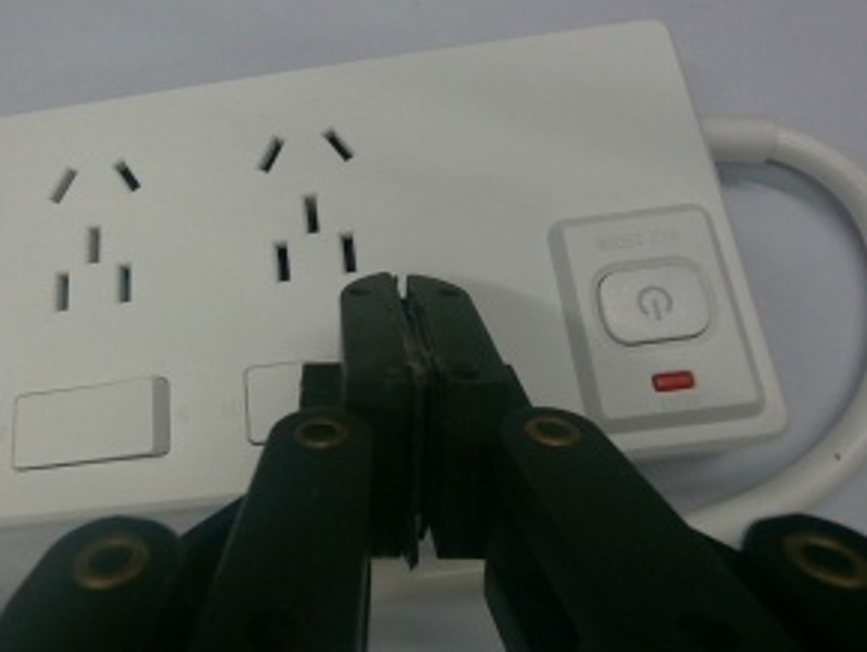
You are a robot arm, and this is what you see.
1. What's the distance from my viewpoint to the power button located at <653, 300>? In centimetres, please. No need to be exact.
Looks like 11cm.
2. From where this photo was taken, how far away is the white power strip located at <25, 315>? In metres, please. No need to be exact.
It's about 0.13m away.
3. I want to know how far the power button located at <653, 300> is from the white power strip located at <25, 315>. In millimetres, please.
approx 116mm
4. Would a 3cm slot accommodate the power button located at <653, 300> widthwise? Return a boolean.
true
